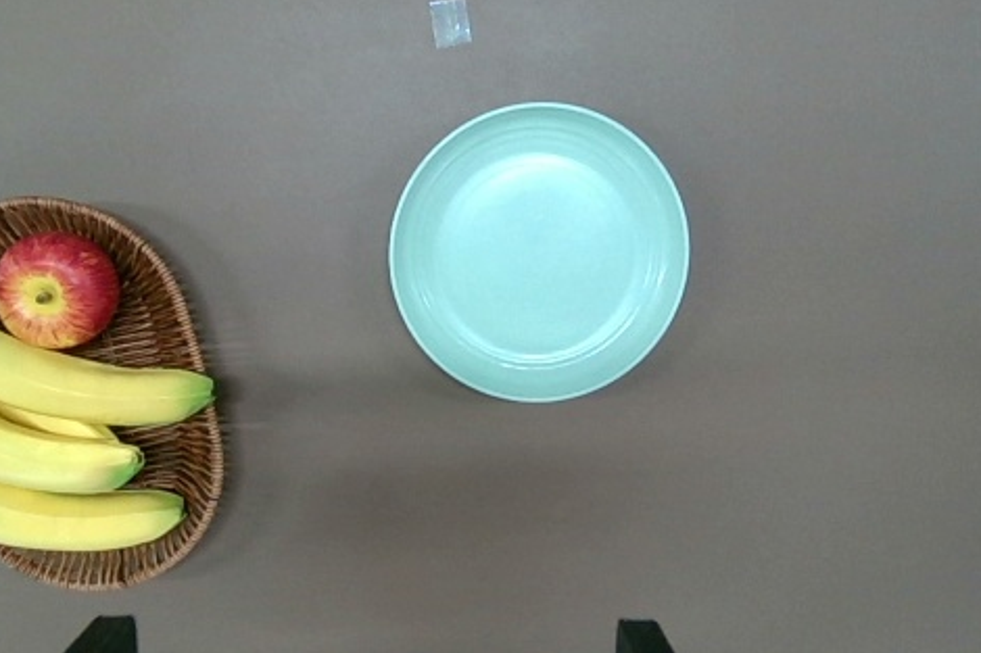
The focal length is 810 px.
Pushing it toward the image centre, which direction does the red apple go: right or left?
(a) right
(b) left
a
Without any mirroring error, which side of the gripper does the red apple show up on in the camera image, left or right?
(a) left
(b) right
a
